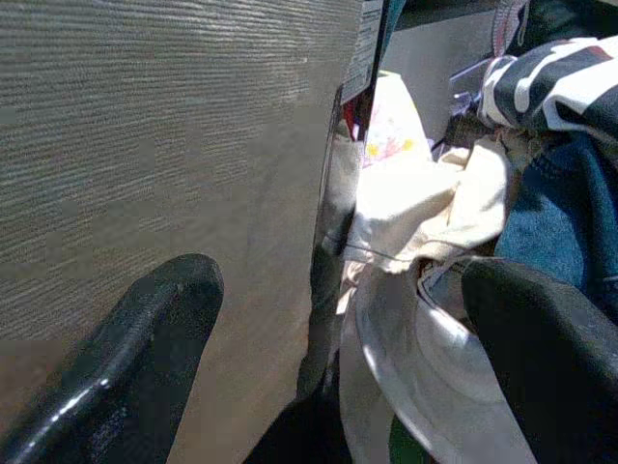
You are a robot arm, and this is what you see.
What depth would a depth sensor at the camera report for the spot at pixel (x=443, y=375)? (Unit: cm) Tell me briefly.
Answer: About 31.9 cm.
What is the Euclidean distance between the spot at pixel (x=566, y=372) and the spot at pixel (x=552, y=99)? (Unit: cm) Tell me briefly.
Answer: Close to 23.6 cm.
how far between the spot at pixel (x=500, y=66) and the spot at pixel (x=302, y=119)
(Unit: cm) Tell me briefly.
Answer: Looks like 18.6 cm.
